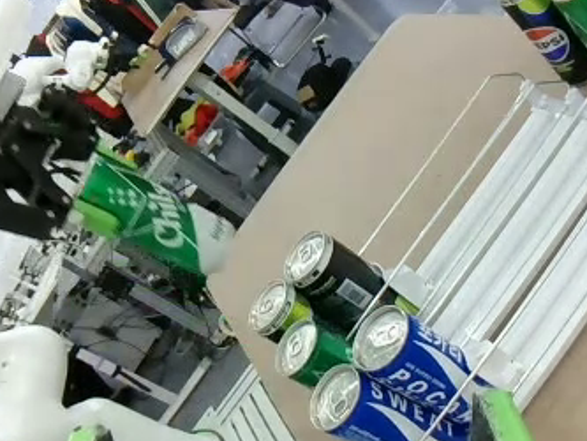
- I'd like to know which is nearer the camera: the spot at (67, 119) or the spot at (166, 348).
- Pretty sure it's the spot at (67, 119).
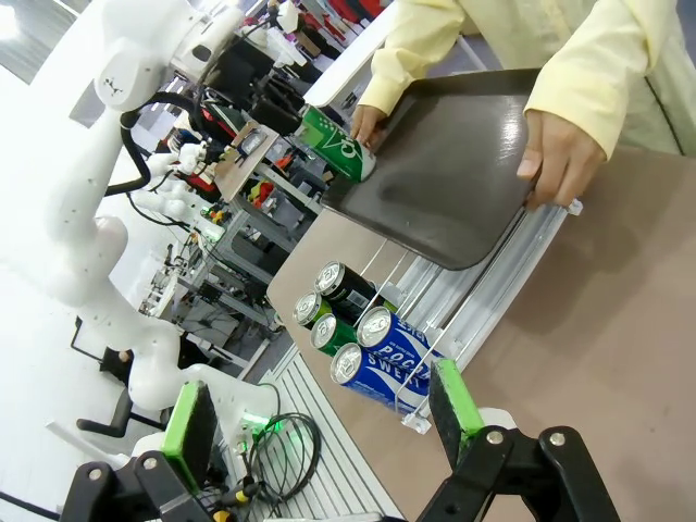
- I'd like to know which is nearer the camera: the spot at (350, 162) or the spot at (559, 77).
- Pretty sure it's the spot at (559, 77).
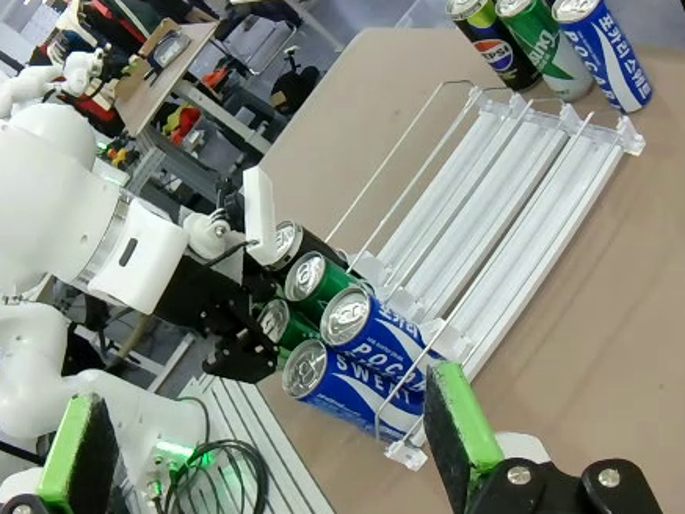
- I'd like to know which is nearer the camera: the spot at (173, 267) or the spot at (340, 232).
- Pretty sure it's the spot at (173, 267).
